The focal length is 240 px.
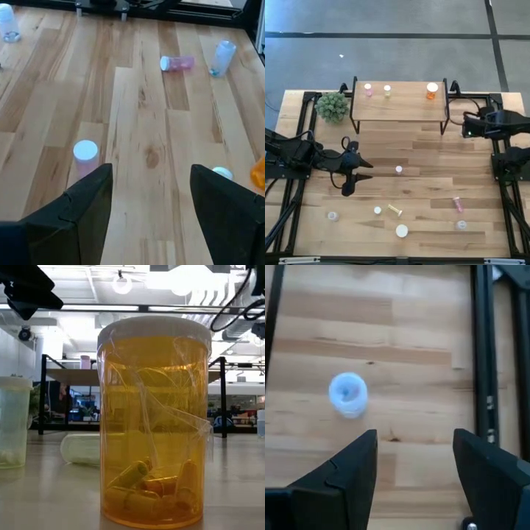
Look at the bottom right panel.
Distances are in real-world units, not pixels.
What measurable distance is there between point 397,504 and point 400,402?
11.0 cm

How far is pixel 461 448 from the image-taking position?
0.096 metres

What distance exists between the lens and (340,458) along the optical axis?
0.247 feet

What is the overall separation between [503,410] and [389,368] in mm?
144

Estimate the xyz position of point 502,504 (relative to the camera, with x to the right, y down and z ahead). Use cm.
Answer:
(3.0, 3.0, 6.7)

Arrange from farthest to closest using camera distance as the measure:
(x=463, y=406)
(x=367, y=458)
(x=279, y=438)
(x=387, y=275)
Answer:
(x=387, y=275) > (x=463, y=406) > (x=279, y=438) > (x=367, y=458)

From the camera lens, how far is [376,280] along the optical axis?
0.301m

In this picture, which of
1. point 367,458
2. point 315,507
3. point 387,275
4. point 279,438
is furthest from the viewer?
point 387,275

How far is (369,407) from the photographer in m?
0.268

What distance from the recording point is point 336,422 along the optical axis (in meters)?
0.260

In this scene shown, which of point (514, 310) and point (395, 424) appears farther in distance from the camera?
point (514, 310)

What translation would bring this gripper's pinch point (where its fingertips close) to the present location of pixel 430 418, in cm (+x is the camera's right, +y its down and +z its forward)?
(2.8, 0.5, 16.5)

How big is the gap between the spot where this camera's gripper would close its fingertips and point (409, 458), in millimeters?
161

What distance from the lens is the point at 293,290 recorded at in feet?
0.929

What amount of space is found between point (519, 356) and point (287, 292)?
0.958ft

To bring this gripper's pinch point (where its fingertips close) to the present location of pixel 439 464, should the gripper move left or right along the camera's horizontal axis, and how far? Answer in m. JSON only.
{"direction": "right", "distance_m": 0.037}

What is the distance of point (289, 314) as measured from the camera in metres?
0.277

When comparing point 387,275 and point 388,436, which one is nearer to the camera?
point 388,436

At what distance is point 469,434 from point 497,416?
18.4cm

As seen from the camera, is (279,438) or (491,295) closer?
(279,438)

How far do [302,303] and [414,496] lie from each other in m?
0.255

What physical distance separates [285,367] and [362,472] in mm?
227

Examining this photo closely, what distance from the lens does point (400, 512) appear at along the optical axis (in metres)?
0.250

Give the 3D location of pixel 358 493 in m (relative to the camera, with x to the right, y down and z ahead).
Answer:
(-0.012, 0.029, 0.071)

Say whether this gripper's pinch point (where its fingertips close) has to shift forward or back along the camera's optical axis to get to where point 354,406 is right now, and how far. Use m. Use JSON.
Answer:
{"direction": "forward", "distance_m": 0.102}

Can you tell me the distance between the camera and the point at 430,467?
0.863ft

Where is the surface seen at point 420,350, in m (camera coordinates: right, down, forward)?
(0.028, -0.057, 0.289)
